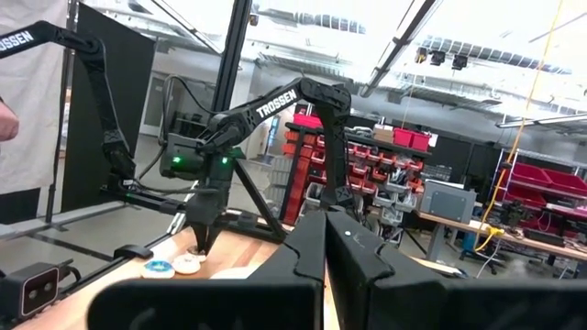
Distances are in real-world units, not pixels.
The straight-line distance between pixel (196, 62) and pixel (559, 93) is 4.98 meters.
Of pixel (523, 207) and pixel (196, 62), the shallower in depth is pixel (523, 207).
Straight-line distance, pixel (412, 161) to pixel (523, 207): 1.28 meters.
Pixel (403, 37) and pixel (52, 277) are 3.11 meters apart.
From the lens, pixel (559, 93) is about 3.77 meters away.
